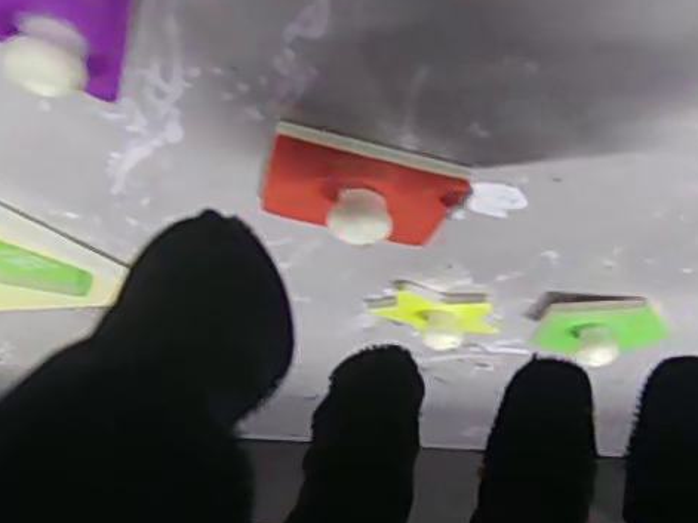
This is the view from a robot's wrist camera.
Prompt: Which would the camera see as farther away: the surface at (x=531, y=199) or the surface at (x=523, y=91)?
Response: That would be the surface at (x=531, y=199).

Prompt: Any idea how far the surface at (x=134, y=116) is from the surface at (x=557, y=203)? [millimetres]
Response: Around 93 mm.

Prompt: Is the surface at (x=457, y=34) in front of the surface at (x=134, y=116), as seen from the camera? (yes/no)
Response: Yes.

Prompt: For this image, determine the depth of the surface at (x=557, y=203). [millimetres]
Response: Maybe 181 mm.

Prompt: Along the viewing direction, how far away is the surface at (x=646, y=34)? [millimetres]
Response: 126 mm, roughly.

Prompt: Where along the depth axis is the surface at (x=510, y=49), counting from the camera? [millimetres]
Response: It's about 135 mm away.

Prompt: What's the as-the-crow-flies distance from the surface at (x=531, y=199) to the surface at (x=523, y=91)? [millimetres]
Response: Around 42 mm, point to point.

